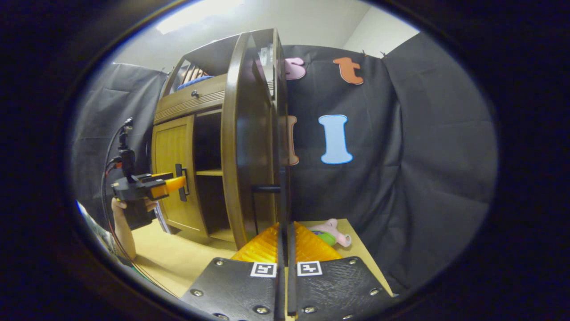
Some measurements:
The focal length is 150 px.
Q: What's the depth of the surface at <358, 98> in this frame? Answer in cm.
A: roughly 69.9 centimetres
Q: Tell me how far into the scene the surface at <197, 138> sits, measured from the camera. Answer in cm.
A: roughly 44.6 centimetres
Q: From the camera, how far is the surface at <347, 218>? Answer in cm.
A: roughly 73.8 centimetres
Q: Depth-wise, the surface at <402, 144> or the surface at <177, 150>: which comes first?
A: the surface at <177, 150>
